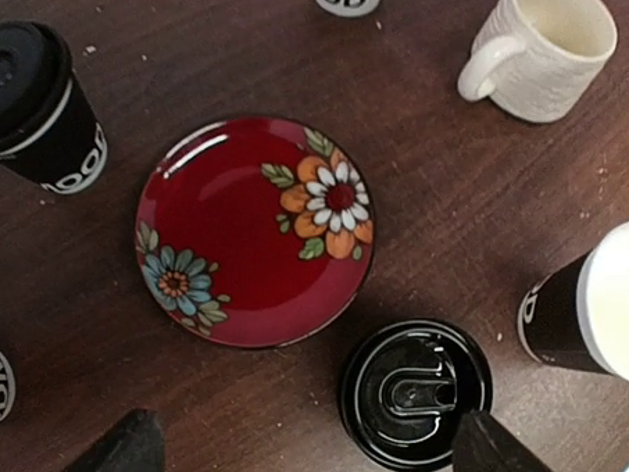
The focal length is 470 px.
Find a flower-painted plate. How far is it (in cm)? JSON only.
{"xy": [254, 218], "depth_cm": 31.1}
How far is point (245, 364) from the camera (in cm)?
28.5
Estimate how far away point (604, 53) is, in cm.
27.9
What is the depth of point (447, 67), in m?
0.37
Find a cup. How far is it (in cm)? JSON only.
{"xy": [544, 6], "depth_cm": 32.5}
